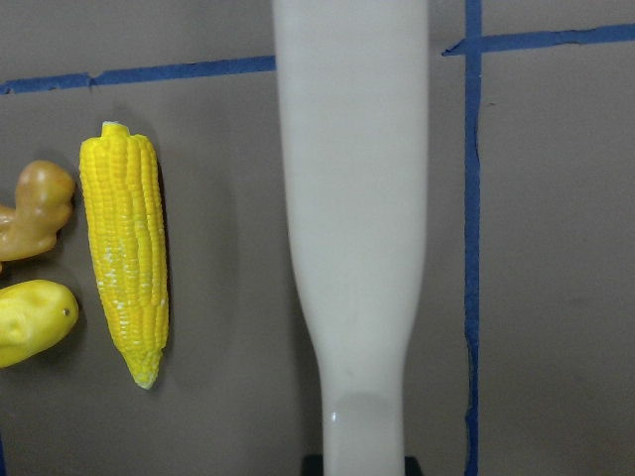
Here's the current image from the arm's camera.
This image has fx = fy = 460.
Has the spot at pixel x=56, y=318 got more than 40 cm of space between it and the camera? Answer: No.
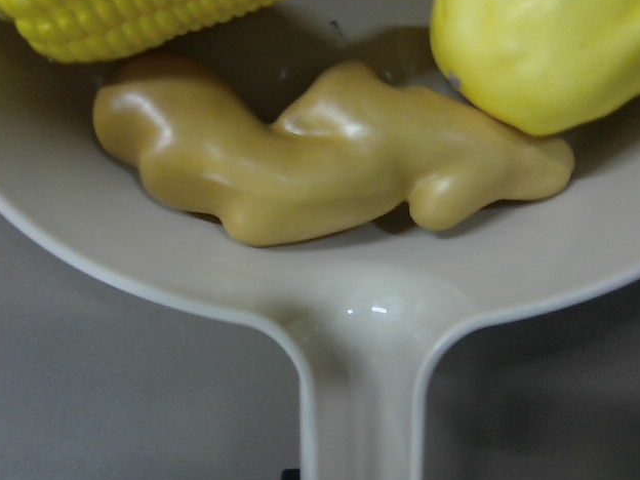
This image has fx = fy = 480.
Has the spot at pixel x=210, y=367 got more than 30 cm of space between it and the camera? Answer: No.
